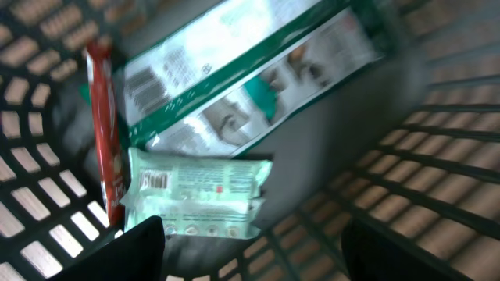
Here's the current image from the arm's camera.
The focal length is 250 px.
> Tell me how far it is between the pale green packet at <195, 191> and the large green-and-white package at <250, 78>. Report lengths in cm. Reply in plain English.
They're about 12.6 centimeters apart.
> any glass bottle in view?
No, none in view
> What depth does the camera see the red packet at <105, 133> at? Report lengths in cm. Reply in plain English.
I'd say 22.8 centimeters.
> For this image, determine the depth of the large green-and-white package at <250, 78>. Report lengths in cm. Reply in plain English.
I'd say 26.0 centimeters.
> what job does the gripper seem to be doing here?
Picking items from a bin
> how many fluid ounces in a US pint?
16 fl oz
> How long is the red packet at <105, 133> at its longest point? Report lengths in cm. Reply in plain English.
I'd say 17.0 centimeters.
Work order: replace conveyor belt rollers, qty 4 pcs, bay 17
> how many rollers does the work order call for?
4 pcs
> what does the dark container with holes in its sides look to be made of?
It looks like it's made of plastic.
